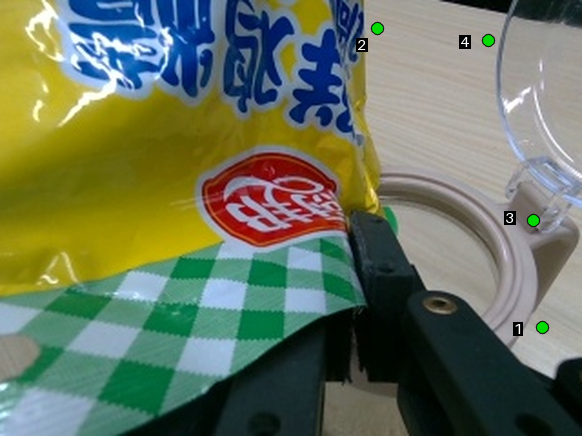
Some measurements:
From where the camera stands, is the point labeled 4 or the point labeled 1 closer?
point labeled 1

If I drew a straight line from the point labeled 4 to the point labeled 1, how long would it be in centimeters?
34

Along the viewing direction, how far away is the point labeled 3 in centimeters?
12

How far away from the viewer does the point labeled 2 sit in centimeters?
46

